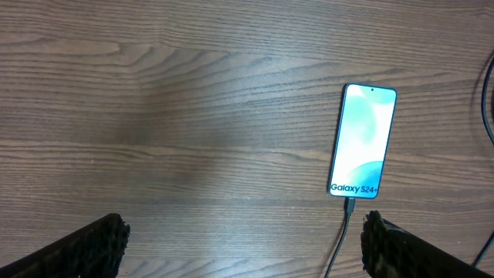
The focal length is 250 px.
Q: Give me the width of the phone, please. In millimeters, please.
A: 75
Q: Tell me how long the phone is, end to end. In millimeters, please.
A: 156
Q: What's the distance from my viewpoint to the phone? In millimeters, please.
A: 337
